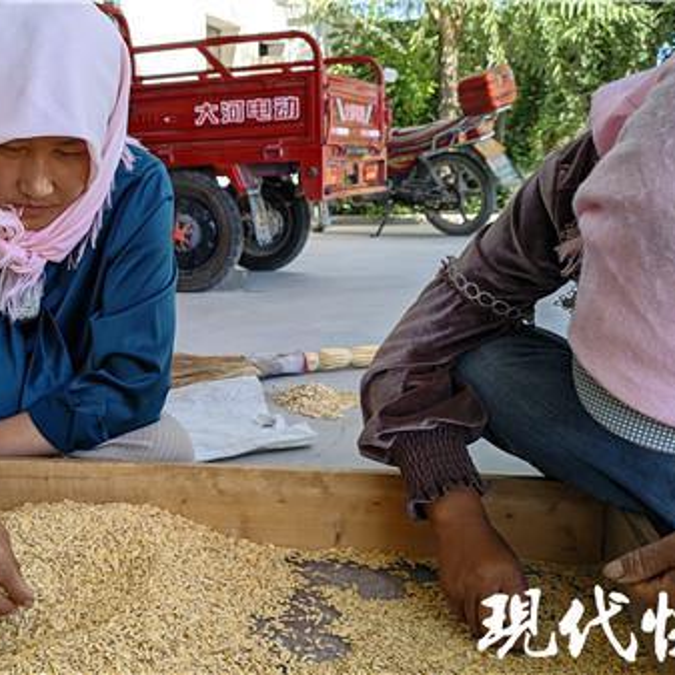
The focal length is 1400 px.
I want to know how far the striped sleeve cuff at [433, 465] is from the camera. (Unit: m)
It's roughly 1.79 meters from the lens.

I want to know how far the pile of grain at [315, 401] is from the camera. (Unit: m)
It's roughly 3.09 meters from the lens.

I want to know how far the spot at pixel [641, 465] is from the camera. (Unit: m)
It's roughly 1.69 meters from the lens.

